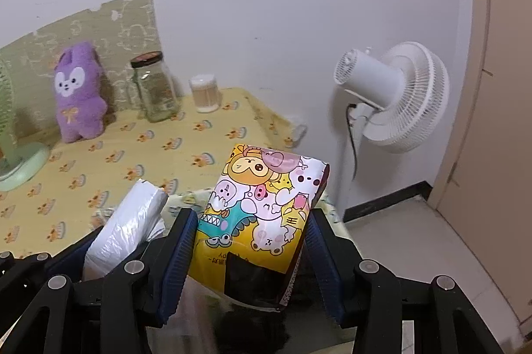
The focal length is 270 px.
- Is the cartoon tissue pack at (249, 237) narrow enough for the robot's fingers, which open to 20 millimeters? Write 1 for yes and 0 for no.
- 0
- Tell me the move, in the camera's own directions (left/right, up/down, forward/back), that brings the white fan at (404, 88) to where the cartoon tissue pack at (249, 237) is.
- 353 millimeters to the left, 175 millimeters down, 426 millimeters back
